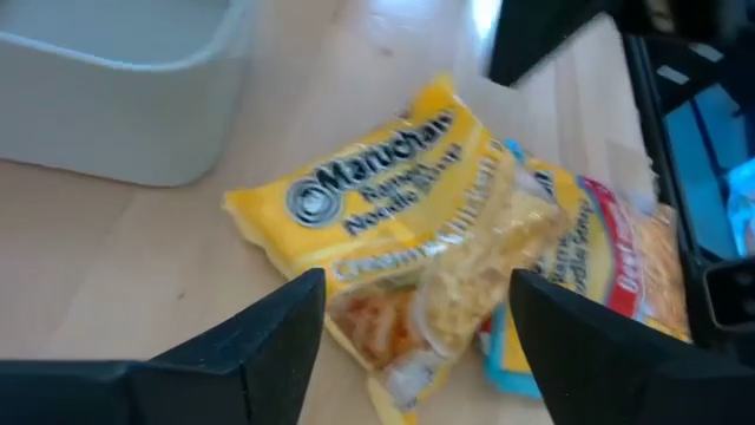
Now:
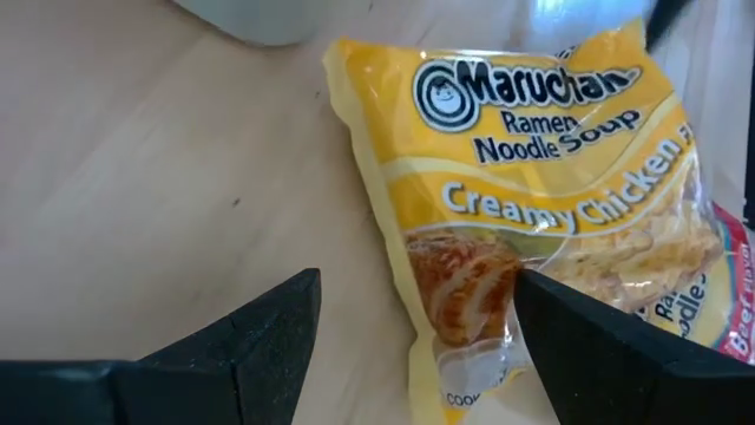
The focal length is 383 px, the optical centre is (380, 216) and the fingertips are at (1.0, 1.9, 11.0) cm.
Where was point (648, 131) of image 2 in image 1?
[468, 156]
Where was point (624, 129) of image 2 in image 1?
[453, 161]
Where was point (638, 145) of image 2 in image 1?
[466, 169]
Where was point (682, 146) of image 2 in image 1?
[495, 156]
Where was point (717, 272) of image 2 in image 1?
[594, 230]
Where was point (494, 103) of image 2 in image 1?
[352, 186]
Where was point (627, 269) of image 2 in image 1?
[495, 261]
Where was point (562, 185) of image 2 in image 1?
[424, 222]
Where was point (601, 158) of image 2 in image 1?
[445, 189]
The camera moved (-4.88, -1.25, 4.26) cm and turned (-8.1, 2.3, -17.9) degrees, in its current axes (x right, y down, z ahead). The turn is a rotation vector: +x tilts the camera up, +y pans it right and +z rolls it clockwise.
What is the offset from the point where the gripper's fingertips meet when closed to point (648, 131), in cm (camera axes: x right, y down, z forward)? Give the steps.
In image 1: (468, 156)
Lens distortion: small
Without the rotation = (468, 156) rotated by (8.1, -2.3, 17.9) degrees = (477, 129)
Parallax in x = 477 - 648 = -171 px
Pixels from centre = 477 - 380 = 97 px
Depth = (focal length · move right - pixels from centre · move ahead) / parallax = (383 · (-4.88) - 97 · 4.26) / (-171) = (-1869.04 - 413.22) / (-171) = -2282.26 / (-171) = 13.3 cm
Right of the camera = (x - centre x) · depth / focal length = (648 - 380) · 13.3 / 383 = 9.3 cm
Down from the camera = (y - centre y) · depth / focal length = (131 - 216) · 13.3 / 383 = -3.0 cm
Offset = (right, down, depth) - fingertips = (9.3, -3.0, 13.3) - (1.0, 1.9, 11.0) = (8.3, -4.9, 2.3) cm
Would closing now pinch that exact spot? no
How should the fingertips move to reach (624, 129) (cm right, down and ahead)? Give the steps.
In image 1: (453, 161)
Lens distortion: small
Without the rotation = (453, 161) rotated by (8.1, -2.3, 17.9) degrees = (461, 129)
Parallax in x = 461 - 624 = -163 px
Pixels from centre = 461 - 380 = 81 px
Depth = (focal length · move right - pixels from centre · move ahead) / parallax = (383 · (-4.88) - 81 · 4.26) / (-163) = (-1869.04 - 345.06) / (-163) = -2214.1 / (-163) = 13.6 cm
Right of the camera = (x - centre x) · depth / focal length = (624 - 380) · 13.6 / 383 = 8.7 cm
Down from the camera = (y - centre y) · depth / focal length = (129 - 216) · 13.6 / 383 = -3.1 cm
Offset = (right, down, depth) - fingertips = (8.7, -3.1, 13.6) - (1.0, 1.9, 11.0) = (7.7, -5.0, 2.6) cm
Would closing now pinch that exact spot? no
